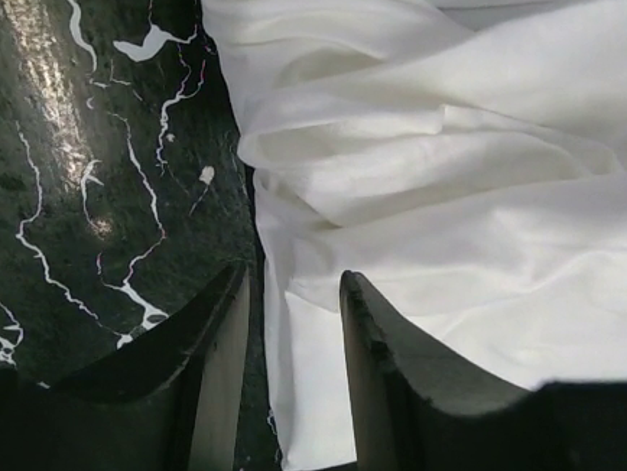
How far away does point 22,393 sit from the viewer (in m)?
0.035

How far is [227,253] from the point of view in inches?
8.45

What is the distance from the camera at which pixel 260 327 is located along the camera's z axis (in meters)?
0.239

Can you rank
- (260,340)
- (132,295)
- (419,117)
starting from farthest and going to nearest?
1. (260,340)
2. (132,295)
3. (419,117)

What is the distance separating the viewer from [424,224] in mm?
182

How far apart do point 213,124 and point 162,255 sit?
0.178 ft

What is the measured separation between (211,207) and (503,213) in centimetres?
9.9

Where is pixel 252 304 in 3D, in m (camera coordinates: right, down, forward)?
(-0.025, 0.028, 0.231)

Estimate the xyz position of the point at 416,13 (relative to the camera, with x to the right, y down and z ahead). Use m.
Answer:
(0.031, -0.067, 0.167)

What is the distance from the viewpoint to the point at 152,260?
20.9cm

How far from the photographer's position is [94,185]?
18.8cm

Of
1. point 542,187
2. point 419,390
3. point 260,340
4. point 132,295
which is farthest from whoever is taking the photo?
point 260,340

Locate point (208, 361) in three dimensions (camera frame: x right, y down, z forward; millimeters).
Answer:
(-16, 19, 86)

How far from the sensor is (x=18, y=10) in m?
0.154

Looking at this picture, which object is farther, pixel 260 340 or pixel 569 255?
pixel 260 340

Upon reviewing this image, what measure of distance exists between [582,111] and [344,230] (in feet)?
0.307

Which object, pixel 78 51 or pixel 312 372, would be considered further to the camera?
pixel 312 372

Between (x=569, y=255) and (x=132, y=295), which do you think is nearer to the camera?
(x=569, y=255)

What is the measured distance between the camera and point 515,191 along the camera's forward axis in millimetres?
181

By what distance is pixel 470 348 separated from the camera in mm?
219

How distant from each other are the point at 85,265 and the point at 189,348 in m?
0.129

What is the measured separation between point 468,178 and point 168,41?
0.106 m
